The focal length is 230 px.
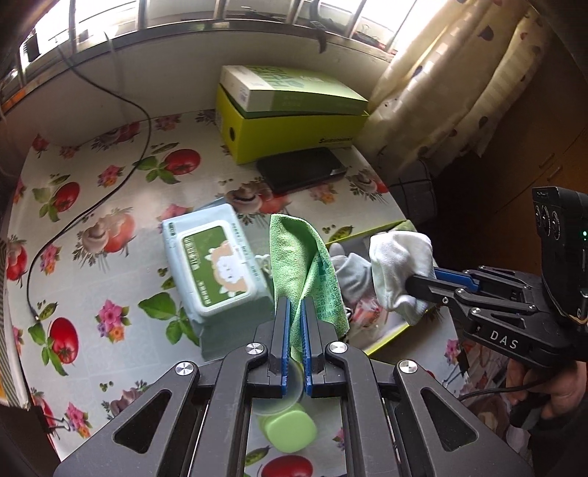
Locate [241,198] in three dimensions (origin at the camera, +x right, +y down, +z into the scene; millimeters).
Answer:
(-80, -74, 339)

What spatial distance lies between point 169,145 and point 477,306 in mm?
488

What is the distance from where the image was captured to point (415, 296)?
6.22 inches

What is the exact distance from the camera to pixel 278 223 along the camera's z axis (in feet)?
0.458

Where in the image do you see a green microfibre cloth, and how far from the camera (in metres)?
(294, 257), 0.135 metres

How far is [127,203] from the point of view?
28.2 centimetres

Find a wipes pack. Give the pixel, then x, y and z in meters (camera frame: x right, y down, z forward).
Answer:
(213, 264), at (-0.079, 0.018, 0.216)

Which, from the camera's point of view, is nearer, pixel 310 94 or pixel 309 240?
pixel 309 240

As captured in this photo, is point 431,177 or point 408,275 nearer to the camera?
point 408,275

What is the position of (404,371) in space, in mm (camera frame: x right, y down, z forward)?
(39, 43, 62)

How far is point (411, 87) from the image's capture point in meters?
0.337

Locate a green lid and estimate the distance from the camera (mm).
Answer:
[290,429], 168 mm

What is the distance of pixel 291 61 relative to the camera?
0.360 m

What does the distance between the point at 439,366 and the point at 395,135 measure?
1.634 ft

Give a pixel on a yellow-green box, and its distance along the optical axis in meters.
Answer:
(294, 121), 0.332 meters

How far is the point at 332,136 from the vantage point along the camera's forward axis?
41.5 centimetres

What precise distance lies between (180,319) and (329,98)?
397 mm

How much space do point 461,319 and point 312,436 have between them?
181 millimetres

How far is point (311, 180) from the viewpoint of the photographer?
38.3 centimetres

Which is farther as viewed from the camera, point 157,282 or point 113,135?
point 113,135

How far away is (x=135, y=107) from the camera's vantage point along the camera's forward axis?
1.007 ft
